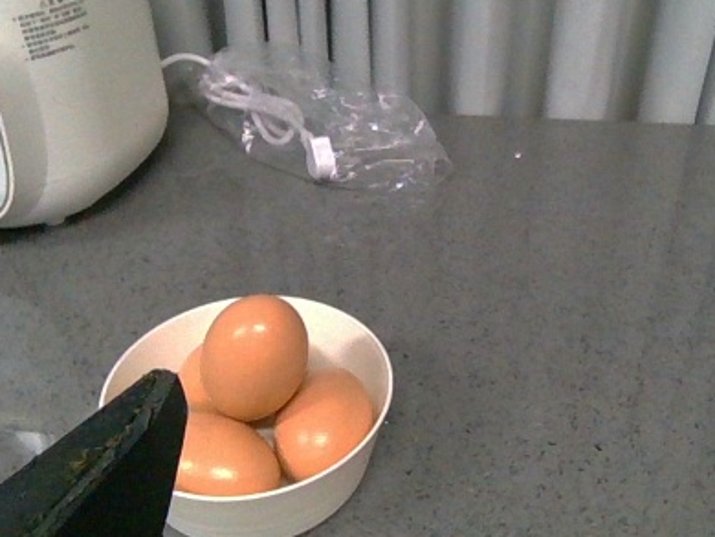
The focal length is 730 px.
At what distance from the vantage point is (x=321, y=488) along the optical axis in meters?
0.275

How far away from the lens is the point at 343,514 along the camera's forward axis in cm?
30.8

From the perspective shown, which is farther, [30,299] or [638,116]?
[638,116]

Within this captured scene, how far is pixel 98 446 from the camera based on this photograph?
0.276ft

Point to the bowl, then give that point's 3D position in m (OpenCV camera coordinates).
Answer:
(312, 506), at (-0.016, 0.090, 0.281)

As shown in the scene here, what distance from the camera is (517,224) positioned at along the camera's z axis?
0.507m

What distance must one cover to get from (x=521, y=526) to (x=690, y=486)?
0.260 feet

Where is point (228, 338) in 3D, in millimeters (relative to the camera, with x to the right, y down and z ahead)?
(-49, 26, 287)

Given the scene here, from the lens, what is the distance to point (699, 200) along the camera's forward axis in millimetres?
534

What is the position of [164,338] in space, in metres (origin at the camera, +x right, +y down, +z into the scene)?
(-0.087, 0.031, 0.338)

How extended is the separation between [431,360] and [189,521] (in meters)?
0.154

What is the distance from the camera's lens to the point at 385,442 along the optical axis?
1.113 ft

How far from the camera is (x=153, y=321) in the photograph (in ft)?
1.383

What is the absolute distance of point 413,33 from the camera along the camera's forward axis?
2.176 feet

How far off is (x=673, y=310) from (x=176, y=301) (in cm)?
29.2

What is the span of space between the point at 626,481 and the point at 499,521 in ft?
0.201

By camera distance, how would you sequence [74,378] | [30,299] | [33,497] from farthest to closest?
[30,299] > [74,378] > [33,497]

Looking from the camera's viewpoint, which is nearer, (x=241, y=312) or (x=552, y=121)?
(x=241, y=312)
